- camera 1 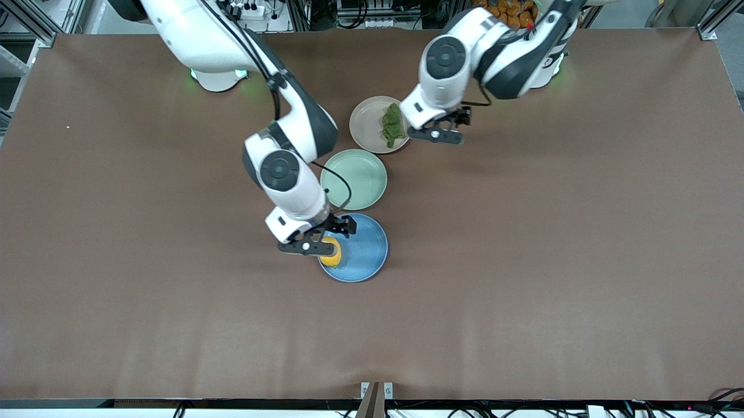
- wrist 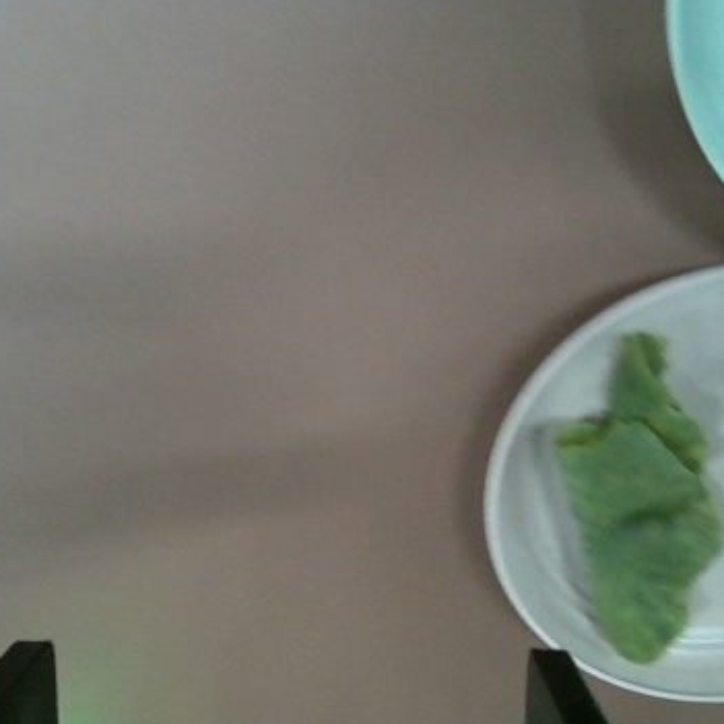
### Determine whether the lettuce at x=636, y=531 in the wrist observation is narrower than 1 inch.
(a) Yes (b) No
b

